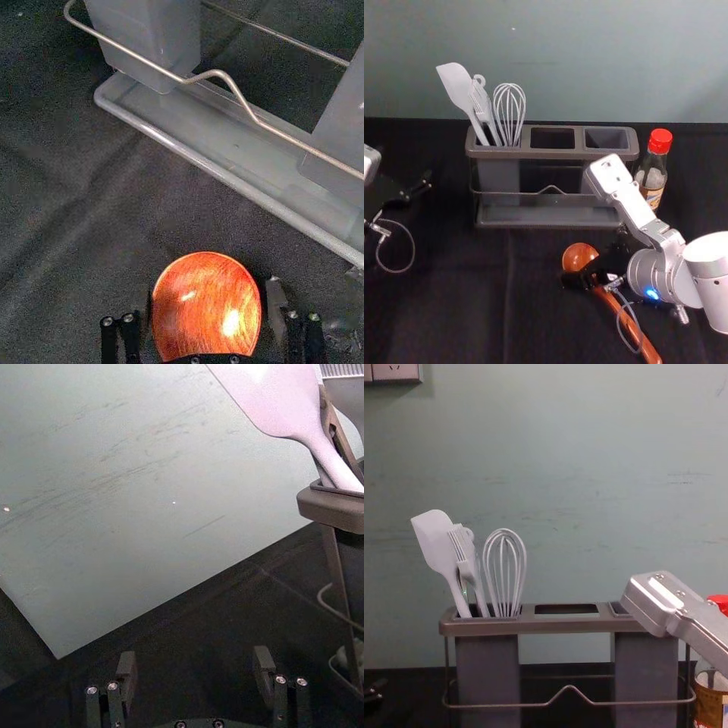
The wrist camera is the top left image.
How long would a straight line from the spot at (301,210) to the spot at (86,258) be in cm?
approximately 14.9 cm

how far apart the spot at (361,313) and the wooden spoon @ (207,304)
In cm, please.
approximately 9.7 cm

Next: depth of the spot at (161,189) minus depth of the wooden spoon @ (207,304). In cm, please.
approximately 4.8 cm

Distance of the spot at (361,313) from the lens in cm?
approximately 17.9 cm

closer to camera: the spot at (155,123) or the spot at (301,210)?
the spot at (301,210)

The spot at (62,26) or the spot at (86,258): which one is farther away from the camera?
the spot at (62,26)

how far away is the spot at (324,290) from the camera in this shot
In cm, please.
approximately 18.5 cm

